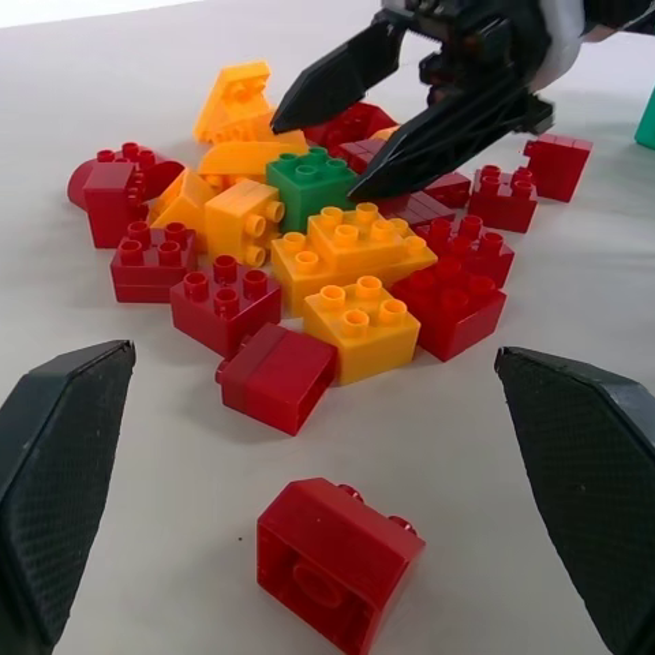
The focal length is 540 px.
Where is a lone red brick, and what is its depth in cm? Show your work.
Pixel: (335, 558)
Endpoints: (260, 516), (391, 597)
Apparent size = sqrt((391 - 260)^2 + (597 - 516)^2) = 154 px
Real size: about 3.2 cm
Distance = focal length * real size / apparent size = 540 * 3.2 / 154 = 11.2 cm
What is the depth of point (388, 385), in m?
0.191
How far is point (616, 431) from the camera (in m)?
0.069
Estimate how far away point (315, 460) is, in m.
0.164
